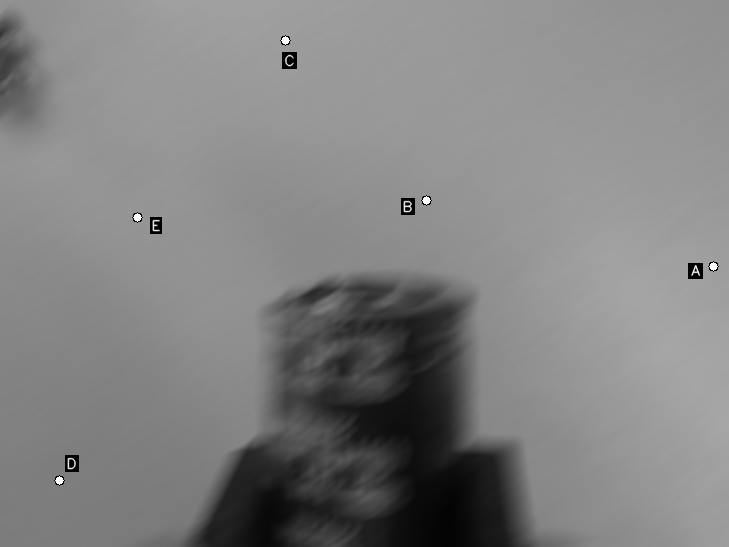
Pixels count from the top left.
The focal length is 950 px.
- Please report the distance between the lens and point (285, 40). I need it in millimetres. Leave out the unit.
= 408
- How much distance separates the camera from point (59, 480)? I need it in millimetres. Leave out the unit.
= 458
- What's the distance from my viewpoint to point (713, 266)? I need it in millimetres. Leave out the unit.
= 449
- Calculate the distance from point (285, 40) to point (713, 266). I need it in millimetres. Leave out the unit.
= 230
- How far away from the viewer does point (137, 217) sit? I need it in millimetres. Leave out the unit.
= 426
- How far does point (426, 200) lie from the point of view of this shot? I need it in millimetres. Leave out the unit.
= 432
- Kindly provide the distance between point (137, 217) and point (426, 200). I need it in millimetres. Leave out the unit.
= 130
